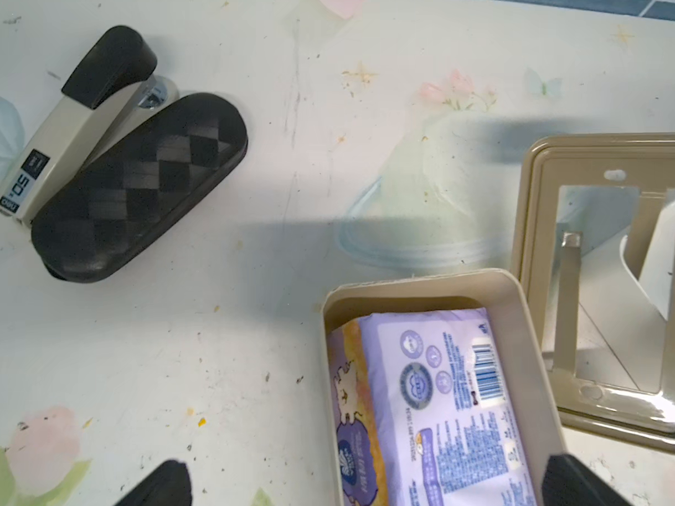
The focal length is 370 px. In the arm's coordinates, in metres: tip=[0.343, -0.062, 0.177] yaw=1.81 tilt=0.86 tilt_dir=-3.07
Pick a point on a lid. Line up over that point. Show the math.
Lid: at (669, 340)
Spot straight below the gripper: (322, 428)
Error right in the picture ≈ 0.201 m
Error up in the picture ≈ 0.047 m
Picture right, in the arm's axes = (cos(yaw), sin(yaw)) = (cos(1.81), sin(1.81)) = (-0.237, 0.972)
Picture up, in the arm's axes = (-sin(yaw), cos(yaw)) = (-0.972, -0.237)
Move = error right × picture right + error up × picture up = 0.201 × (-0.237, 0.972) + 0.047 × (-0.972, -0.237) = (-0.093, 0.184) m
New position = tip + move = (0.343, -0.062) + (-0.093, 0.184) = (0.250, 0.122) m
Distance to move = √((-0.093)² + 0.184²) = 0.206 m
Lined up before the move (within 0.02 m)? 0.206 ≥ 0.02, so no
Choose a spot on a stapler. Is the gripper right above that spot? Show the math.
Stapler: at (116, 93)
Spot straight below the gripper: (322, 428)
Error right in the picture ≈ -0.157 m
Error up in the picture ≈ 0.209 m
Picture right, in the arm's axes = (cos(yaw), sin(yaw)) = (cos(1.81), sin(1.81)) = (-0.237, 0.972)
Picture up, in the arm's axes = (-sin(yaw), cos(yaw)) = (-0.972, -0.237)
Move = error right × picture right + error up × picture up = -0.157 × (-0.237, 0.972) + 0.209 × (-0.972, -0.237) = (-0.166, -0.202) m
New position = tip + move = (0.343, -0.062) + (-0.166, -0.202) = (0.177, -0.264) m
Distance to move = √((-0.166)² + (-0.202)²) = 0.261 m
Lined up (within 0.02 m)? 0.261 ≥ 0.02, so no
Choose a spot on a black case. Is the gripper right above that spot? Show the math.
Black case: at (130, 194)
Spot straight below the gripper: (322, 428)
Error right in the picture ≈ -0.136 m
Error up in the picture ≈ 0.139 m
Picture right, in the arm's axes = (cos(yaw), sin(yaw)) = (cos(1.81), sin(1.81)) = (-0.237, 0.972)
Picture up, in the arm's axes = (-sin(yaw), cos(yaw)) = (-0.972, -0.237)
Move = error right × picture right + error up × picture up = -0.136 × (-0.237, 0.972) + 0.139 × (-0.972, -0.237) = (-0.103, -0.165) m
New position = tip + move = (0.343, -0.062) + (-0.103, -0.165) = (0.240, -0.227) m
Distance to move = √((-0.103)² + (-0.165)²) = 0.195 m
Lined up (within 0.02 m)? 0.195 ≥ 0.02, so no
